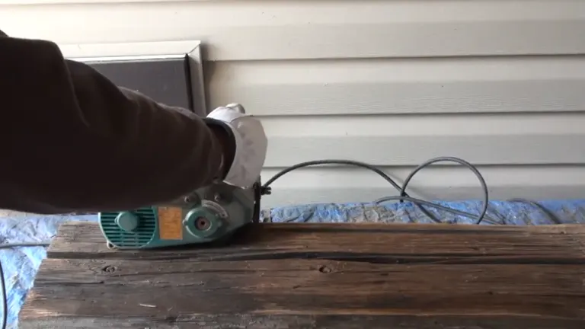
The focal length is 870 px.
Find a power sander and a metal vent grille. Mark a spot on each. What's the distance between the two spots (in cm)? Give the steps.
Power sander: at (186, 217), depth ≈ 172.6 cm
Metal vent grille: at (129, 237), depth ≈ 175.9 cm
Gap across the image ≈ 12.5 cm
Depth gap = 175.9 - 172.6 = 3.3 cm
Total distance = sqrt(gap across the image^2 + depth gap^2) = sqrt(12.5^2 + 3.3^2) = 12.9 cm
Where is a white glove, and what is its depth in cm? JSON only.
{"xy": [243, 145], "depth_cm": 158.2}
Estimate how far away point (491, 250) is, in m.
1.762
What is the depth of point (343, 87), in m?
2.141
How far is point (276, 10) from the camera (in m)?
2.040
